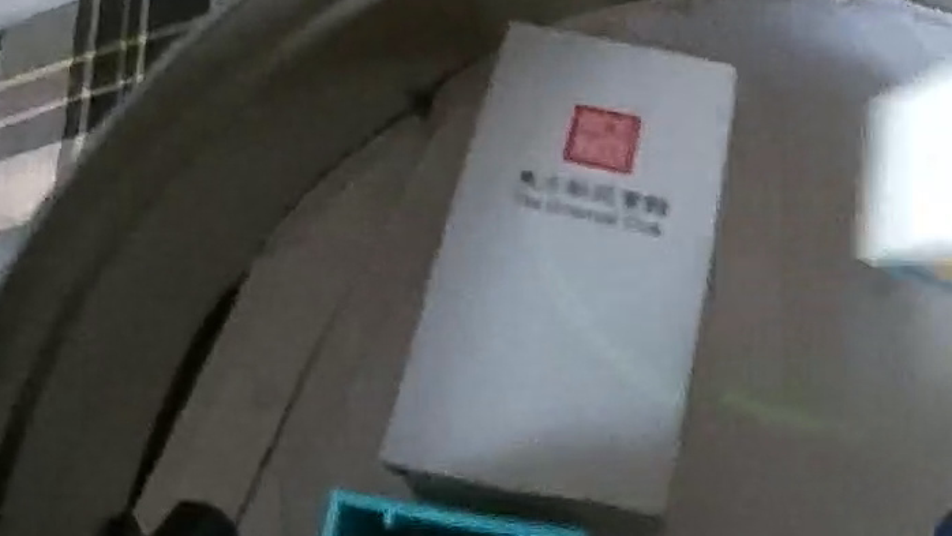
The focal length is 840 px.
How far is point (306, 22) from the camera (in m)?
0.109
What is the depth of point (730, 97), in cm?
13.3
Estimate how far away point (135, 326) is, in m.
0.112
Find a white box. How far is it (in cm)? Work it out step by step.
Position in the image: (565, 298)
Edge pixels: (438, 252), (702, 302)
Span in the image = √((702 − 438)² + (302 − 252)²) = 269 px
Physical span ≈ 3.9 cm
Depth = focal length × physical span ÷ span in the image = 840 × 3.9 ÷ 269 = 12.2 cm
